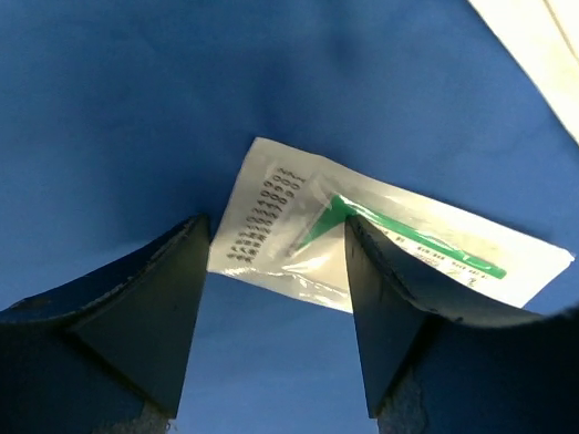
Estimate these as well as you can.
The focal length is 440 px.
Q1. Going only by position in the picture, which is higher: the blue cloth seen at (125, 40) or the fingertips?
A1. the blue cloth seen at (125, 40)

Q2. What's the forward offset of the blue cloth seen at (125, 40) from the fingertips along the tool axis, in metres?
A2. 0.019

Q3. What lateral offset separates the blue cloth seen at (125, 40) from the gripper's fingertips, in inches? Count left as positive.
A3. 1.6

